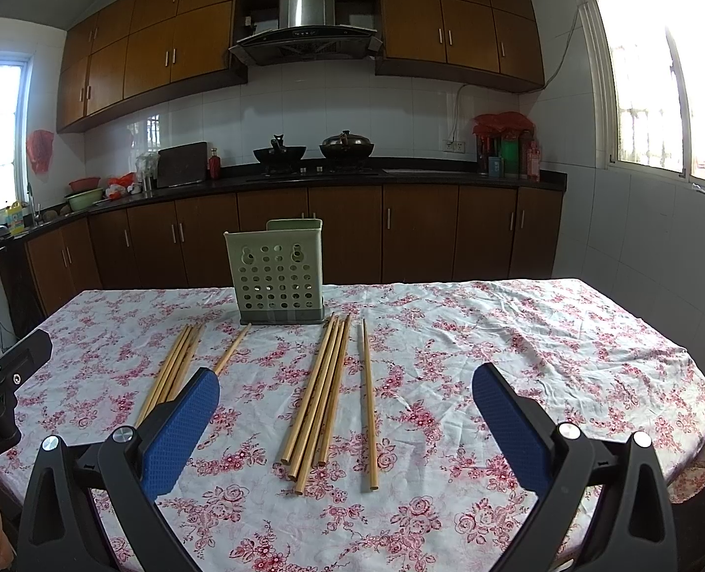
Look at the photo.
depth order the holder near 276,272 vs point 361,371 - farther	holder near 276,272
point 309,170 depth estimate (inches)	65.5
range delta point 157,169 minus point 239,436 (inches)	60.3
estimated depth of point 477,424 (inches)	10.0
the holder near 276,272 → point 477,424 length (inches)	12.2
camera range to point 157,205 (inches)	55.8
